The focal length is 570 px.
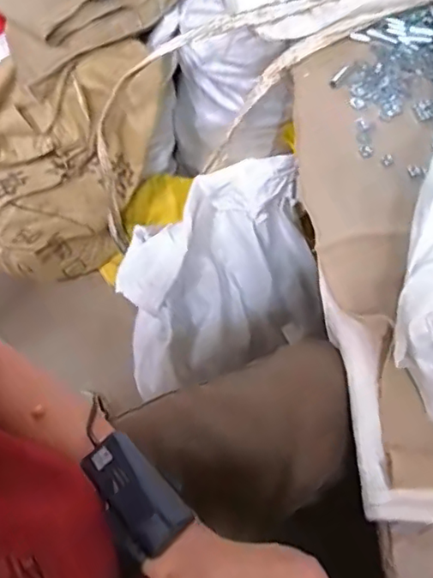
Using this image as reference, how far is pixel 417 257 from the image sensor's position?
0.48m

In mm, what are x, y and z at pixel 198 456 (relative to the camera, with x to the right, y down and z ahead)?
(-16, 149, 505)

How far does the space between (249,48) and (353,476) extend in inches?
28.22

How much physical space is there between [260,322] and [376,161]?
1.050ft

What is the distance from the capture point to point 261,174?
755mm

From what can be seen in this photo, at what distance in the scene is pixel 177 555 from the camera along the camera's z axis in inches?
13.45

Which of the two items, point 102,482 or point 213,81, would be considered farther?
point 213,81

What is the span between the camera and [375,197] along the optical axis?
1.972ft

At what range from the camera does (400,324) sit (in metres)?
0.47

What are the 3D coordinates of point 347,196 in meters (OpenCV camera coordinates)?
(0.138, -0.097, 0.600)

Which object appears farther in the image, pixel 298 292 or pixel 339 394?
pixel 298 292

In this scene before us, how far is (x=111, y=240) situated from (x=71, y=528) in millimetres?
828

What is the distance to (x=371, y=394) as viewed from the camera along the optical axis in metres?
0.49

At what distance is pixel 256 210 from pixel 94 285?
46.9 centimetres

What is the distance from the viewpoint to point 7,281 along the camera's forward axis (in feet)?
3.51

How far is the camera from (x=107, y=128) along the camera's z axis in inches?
36.96

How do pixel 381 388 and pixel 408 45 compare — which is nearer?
pixel 381 388

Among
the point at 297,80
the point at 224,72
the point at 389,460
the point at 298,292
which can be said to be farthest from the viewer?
the point at 224,72

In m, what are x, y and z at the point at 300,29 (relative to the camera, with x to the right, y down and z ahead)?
(0.110, -0.340, 0.740)

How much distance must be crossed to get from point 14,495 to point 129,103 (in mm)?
782

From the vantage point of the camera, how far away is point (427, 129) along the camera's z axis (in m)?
0.68

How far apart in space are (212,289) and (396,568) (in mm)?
465

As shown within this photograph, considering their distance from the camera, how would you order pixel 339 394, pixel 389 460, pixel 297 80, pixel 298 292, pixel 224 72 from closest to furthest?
pixel 389 460 → pixel 339 394 → pixel 297 80 → pixel 298 292 → pixel 224 72
